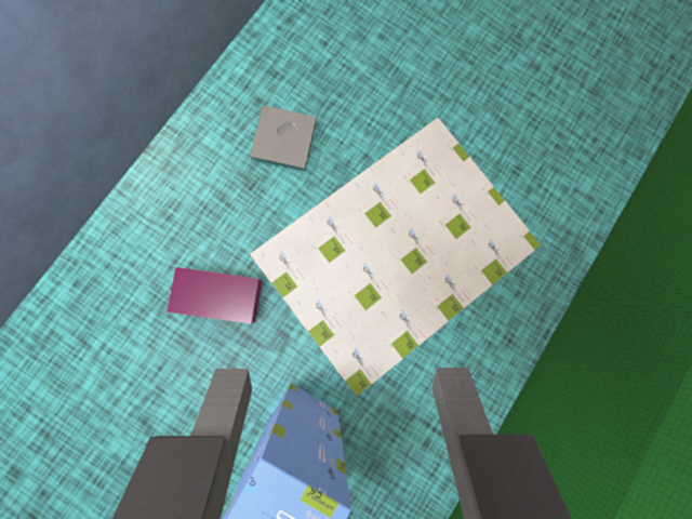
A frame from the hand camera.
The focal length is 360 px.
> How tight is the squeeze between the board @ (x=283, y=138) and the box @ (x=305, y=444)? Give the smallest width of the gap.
26 centimetres
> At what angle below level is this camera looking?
82°
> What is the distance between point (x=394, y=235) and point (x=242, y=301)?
20 centimetres
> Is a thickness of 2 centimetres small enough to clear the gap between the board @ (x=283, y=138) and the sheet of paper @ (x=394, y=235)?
yes
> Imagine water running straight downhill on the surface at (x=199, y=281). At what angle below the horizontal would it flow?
0°
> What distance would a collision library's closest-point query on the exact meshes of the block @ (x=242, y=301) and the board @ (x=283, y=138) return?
14 centimetres
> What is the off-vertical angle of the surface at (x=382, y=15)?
90°
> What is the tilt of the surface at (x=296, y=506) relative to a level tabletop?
0°
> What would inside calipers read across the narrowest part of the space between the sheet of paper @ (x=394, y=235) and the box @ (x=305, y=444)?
3 centimetres
